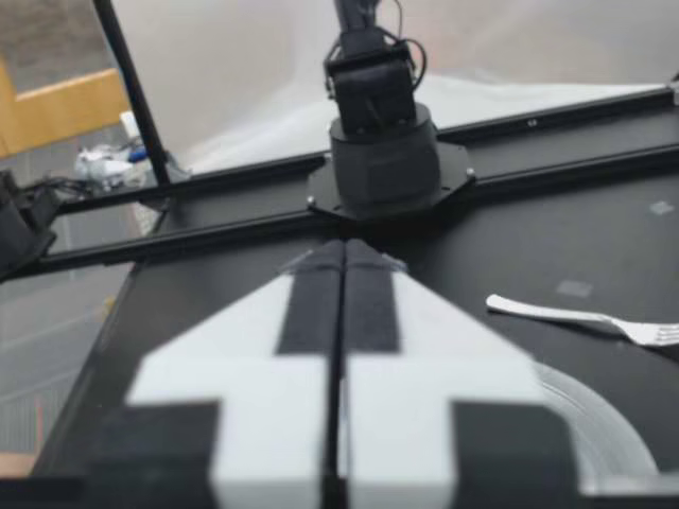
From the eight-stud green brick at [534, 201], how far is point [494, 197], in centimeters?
Not found
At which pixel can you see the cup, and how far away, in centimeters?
No cup in this image
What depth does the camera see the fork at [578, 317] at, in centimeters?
57.1 cm
